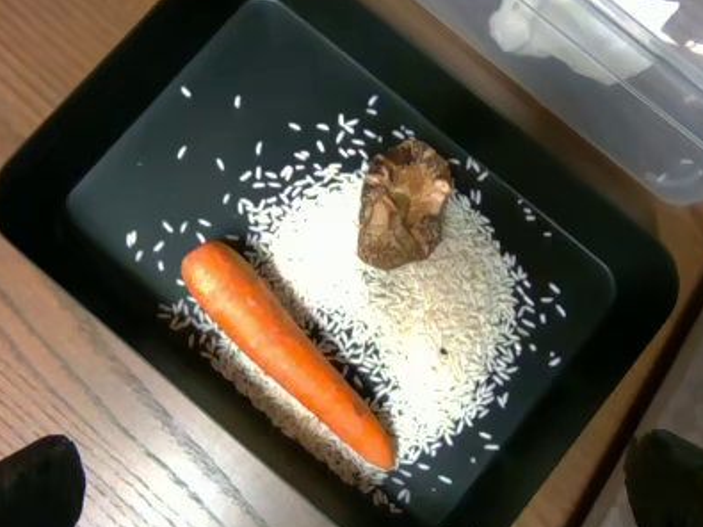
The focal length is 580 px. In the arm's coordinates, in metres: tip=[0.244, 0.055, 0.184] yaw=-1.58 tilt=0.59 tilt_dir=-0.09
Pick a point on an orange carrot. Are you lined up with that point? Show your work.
Orange carrot: pixel (232, 292)
Where the gripper would land: (335, 382)
Offset right in the image ~ -0.047 m
Offset up in the image ~ 0.040 m
Image right, in the arm's axes = (cos(yaw), sin(yaw)) = (cos(-1.58), sin(-1.58)) = (-0.009, -1.000)
Image up, in the arm's axes = (-sin(yaw), cos(yaw)) = (1.000, -0.009)
Move = offset right * image right + offset up * image up = -0.047 * (-0.009, -1.000) + 0.040 * (1.000, -0.009) = (0.040, 0.047) m
Goal = tip + move = (0.244, 0.055) + (0.040, 0.047) = (0.284, 0.102) m
Length of the move = sqrt(0.040**2 + 0.047**2) = 0.062 m
Lined up (within 0.02 m)? 0.062 >= 0.02, so no
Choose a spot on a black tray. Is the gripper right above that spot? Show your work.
Black tray: pixel (255, 34)
Where the gripper would land: (335, 382)
Offset right in the image ~ -0.045 m
Offset up in the image ~ 0.179 m
Image right, in the arm's axes = (cos(yaw), sin(yaw)) = (cos(-1.58), sin(-1.58)) = (-0.009, -1.000)
Image up, in the arm's axes = (-sin(yaw), cos(yaw)) = (1.000, -0.009)
Move = offset right * image right + offset up * image up = -0.045 * (-0.009, -1.000) + 0.179 * (1.000, -0.009) = (0.179, 0.043) m
Goal = tip + move = (0.244, 0.055) + (0.179, 0.043) = (0.423, 0.098) m
Length of the move = sqrt(0.179**2 + 0.043**2) = 0.184 m
Lined up (within 0.02 m)? 0.184 >= 0.02, so no
